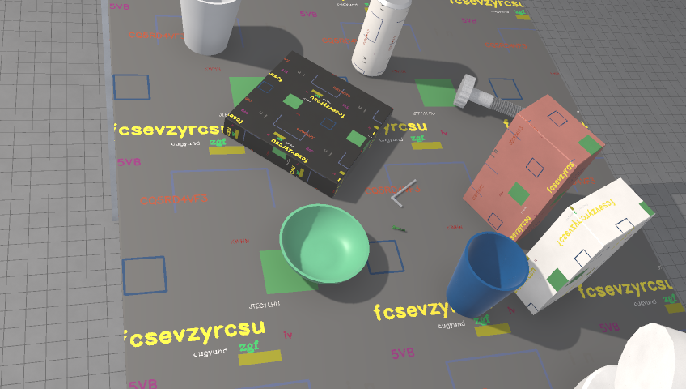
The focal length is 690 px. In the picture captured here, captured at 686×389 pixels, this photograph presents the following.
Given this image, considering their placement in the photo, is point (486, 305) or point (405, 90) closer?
point (486, 305)

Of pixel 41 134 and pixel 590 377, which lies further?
pixel 41 134

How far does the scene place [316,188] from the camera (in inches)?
34.41

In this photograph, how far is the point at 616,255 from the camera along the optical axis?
931mm

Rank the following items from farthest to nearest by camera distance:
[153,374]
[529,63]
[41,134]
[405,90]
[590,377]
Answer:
[41,134]
[529,63]
[405,90]
[590,377]
[153,374]

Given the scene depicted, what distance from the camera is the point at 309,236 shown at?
82.8 cm

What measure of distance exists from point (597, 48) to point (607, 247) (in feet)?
6.033

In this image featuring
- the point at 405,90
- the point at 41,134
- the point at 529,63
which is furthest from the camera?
the point at 41,134

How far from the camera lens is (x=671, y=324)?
2.904ft

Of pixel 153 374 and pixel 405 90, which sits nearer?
pixel 153 374

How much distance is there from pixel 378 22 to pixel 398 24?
0.093 ft

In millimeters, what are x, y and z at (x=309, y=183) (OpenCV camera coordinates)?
(-43, -14, 875)

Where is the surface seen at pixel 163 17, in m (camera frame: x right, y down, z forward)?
(-0.259, -0.254, 0.991)

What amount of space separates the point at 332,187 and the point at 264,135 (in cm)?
10.8

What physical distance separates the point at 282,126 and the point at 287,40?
7.85 inches

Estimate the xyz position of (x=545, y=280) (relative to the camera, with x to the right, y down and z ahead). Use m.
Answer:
(0.236, 0.100, 0.803)

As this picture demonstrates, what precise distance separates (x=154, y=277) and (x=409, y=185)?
351mm

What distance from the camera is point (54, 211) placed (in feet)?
5.028

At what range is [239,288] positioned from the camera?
770mm

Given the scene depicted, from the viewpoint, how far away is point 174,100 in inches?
35.69

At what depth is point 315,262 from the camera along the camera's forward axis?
0.808 meters

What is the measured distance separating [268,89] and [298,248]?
23.0 centimetres

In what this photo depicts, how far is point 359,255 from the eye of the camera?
2.660ft
